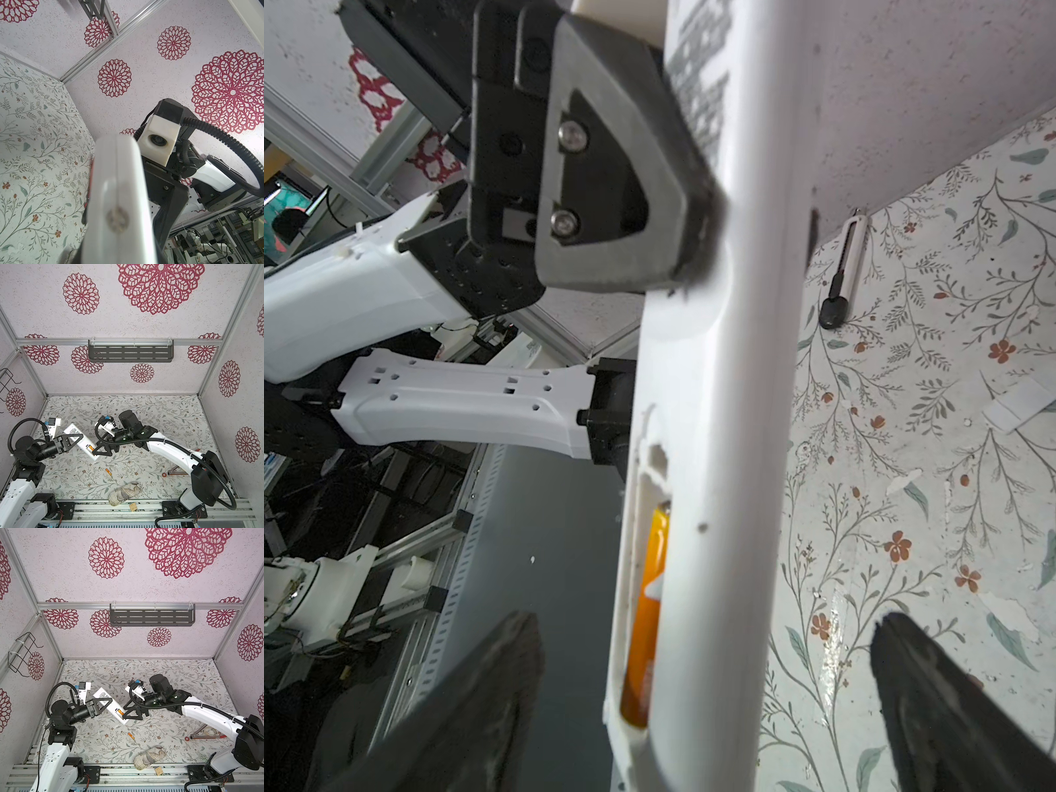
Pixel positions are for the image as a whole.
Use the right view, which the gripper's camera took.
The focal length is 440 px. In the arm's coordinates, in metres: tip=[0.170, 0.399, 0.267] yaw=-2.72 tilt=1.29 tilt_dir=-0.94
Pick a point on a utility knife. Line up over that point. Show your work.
Utility knife: pixel (843, 271)
Spot straight below the gripper: (702, 637)
Offset right in the picture ~ 0.028 m
Offset up in the picture ~ 0.381 m
Picture right, in the arm's axes = (cos(yaw), sin(yaw)) = (cos(-2.72), sin(-2.72)) = (-0.912, -0.409)
Picture up, in the arm's axes = (-sin(yaw), cos(yaw)) = (0.409, -0.912)
Move = offset right * picture right + offset up * picture up = 0.028 * (-0.912, -0.409) + 0.381 * (0.409, -0.912) = (0.130, -0.359) m
Target = tip + move = (0.170, 0.399) + (0.130, -0.359) = (0.300, 0.040) m
Length of the move = sqrt(0.130**2 + (-0.359)**2) = 0.382 m
Lined up before the move (within 0.02 m)? 0.382 >= 0.02, so no
